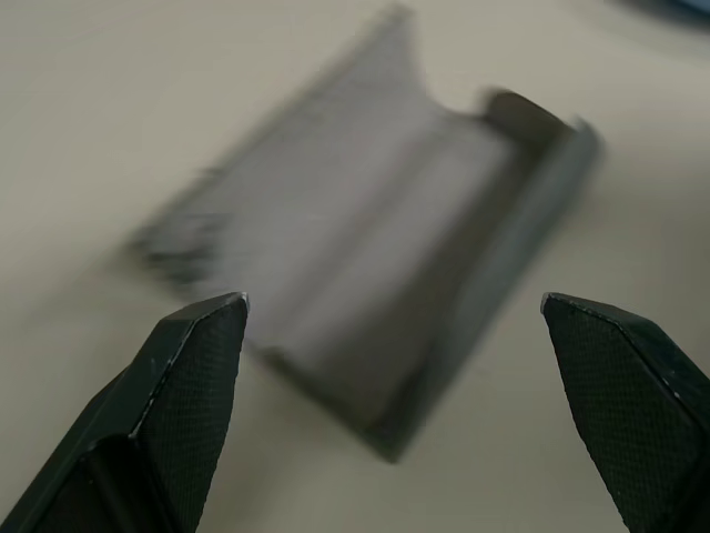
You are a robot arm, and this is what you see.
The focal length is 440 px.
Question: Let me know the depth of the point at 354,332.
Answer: 0.166 metres.

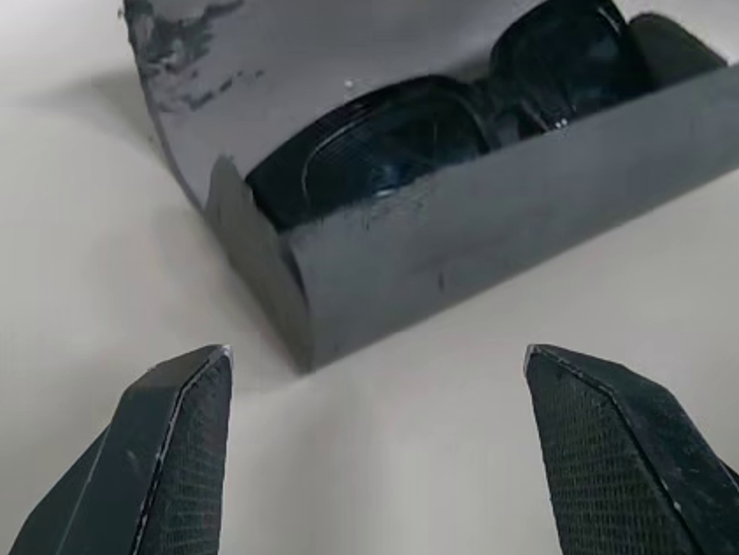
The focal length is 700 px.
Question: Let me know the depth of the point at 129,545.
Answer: 0.058 metres.

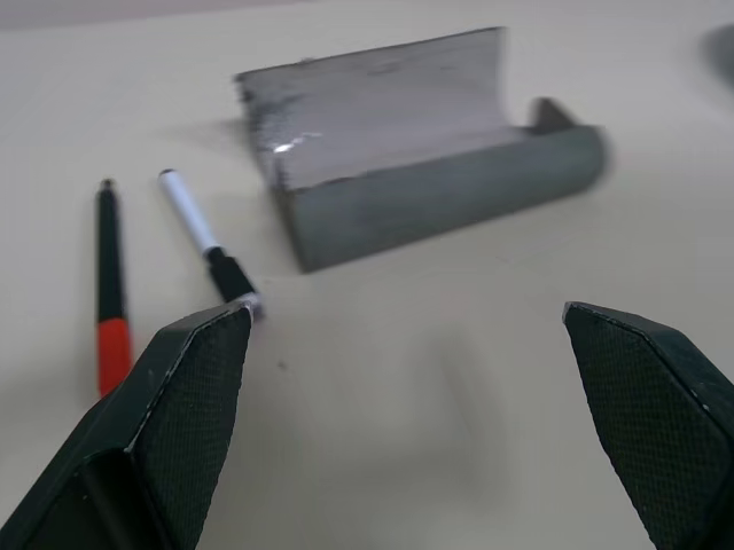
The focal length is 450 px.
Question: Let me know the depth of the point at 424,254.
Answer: 0.201 metres.

